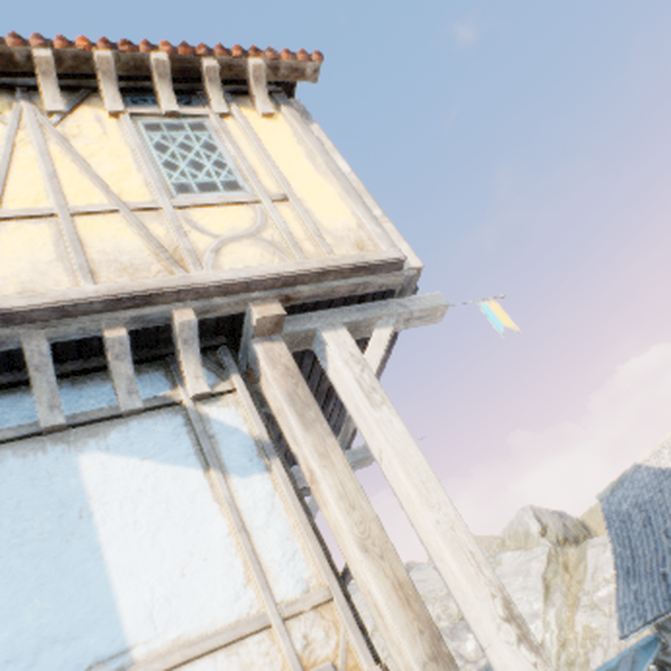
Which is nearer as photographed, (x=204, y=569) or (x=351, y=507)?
(x=204, y=569)

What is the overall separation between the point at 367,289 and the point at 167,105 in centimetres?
278

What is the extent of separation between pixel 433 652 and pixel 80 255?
3.70 meters

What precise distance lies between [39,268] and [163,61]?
2.84 meters

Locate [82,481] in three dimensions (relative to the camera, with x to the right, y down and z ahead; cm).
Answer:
(-166, 98, 420)

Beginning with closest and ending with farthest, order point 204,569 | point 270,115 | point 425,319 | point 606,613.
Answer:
point 204,569
point 425,319
point 270,115
point 606,613

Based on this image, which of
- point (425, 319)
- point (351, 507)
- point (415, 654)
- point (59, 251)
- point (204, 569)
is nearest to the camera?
point (415, 654)

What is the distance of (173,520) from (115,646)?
82 centimetres

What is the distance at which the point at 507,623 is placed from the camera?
3910 mm

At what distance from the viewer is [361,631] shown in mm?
3896

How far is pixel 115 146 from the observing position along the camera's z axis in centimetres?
587

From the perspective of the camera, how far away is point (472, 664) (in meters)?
33.3

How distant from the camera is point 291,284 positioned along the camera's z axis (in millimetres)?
5254

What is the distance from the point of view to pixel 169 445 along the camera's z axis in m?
4.53

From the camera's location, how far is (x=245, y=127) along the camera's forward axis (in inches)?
259

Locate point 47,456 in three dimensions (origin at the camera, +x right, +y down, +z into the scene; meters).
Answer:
(-1.91, 0.83, 4.28)

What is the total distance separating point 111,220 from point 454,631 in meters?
37.1

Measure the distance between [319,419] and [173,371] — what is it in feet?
3.97

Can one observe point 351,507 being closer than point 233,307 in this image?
Yes

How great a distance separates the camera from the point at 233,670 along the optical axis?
141 inches

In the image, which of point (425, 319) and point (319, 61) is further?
point (319, 61)

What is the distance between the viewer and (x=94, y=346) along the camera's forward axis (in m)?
4.78

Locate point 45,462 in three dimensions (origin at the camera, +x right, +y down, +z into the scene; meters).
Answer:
(-1.91, 0.86, 4.25)
